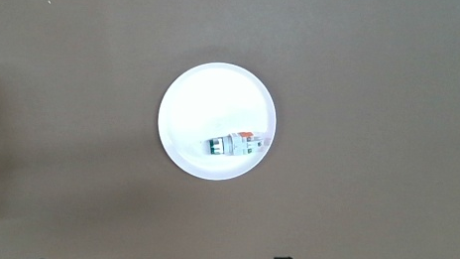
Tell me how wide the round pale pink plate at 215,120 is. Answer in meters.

0.187

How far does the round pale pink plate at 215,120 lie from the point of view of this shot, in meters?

0.615

